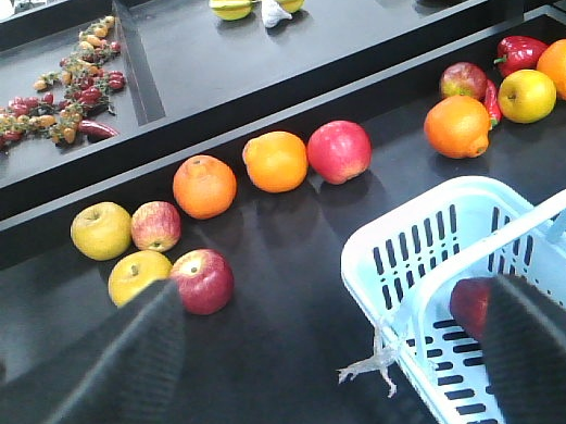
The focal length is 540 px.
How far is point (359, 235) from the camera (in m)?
0.544
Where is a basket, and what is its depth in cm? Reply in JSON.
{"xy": [469, 227], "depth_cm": 60.3}
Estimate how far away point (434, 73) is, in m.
0.913
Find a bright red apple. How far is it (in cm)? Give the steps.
Pixel: (339, 147)
Opposite edges: (310, 165), (367, 135)
Size in pixels = sqrt((367 - 310)^2 + (165 - 135)^2) = 64 px
True size: about 9.3 cm
Depth = focal length * true size / size in pixels = 540 * 9.3 / 64 = 78.5 cm
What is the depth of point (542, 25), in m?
0.937
